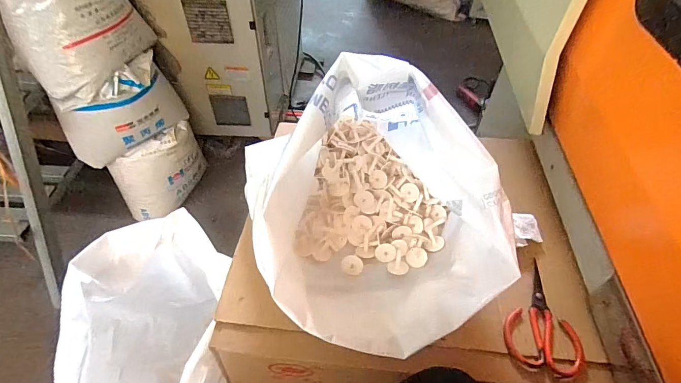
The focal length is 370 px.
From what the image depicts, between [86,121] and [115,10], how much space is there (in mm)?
323

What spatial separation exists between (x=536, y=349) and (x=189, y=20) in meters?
1.173

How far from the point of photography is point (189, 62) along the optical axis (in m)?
1.214

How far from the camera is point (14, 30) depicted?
82.4 centimetres

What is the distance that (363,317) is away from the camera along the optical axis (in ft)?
1.832

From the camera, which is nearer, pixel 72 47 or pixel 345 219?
pixel 345 219

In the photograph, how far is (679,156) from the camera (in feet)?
1.303

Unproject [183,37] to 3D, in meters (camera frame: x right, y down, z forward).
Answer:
(-0.477, -0.468, 1.139)

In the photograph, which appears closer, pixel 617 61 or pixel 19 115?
pixel 617 61

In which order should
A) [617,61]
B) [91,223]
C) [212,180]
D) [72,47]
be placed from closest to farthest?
[617,61] → [72,47] → [91,223] → [212,180]

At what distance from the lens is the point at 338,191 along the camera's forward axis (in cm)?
64.1

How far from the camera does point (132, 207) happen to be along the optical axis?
1.425 m

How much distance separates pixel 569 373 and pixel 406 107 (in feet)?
1.444

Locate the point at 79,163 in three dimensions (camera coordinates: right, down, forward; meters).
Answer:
(-0.886, -0.094, 1.268)

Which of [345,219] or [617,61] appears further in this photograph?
[345,219]

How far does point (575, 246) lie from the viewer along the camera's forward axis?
0.657 meters

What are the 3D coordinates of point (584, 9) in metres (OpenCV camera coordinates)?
(0.333, -0.248, 0.512)

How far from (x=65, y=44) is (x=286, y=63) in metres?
0.830

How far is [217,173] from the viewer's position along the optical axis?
163.0 centimetres

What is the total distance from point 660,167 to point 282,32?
4.341 ft

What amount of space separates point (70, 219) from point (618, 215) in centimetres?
152.9

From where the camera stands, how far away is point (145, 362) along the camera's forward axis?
0.933m

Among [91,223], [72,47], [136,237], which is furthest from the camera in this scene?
[91,223]
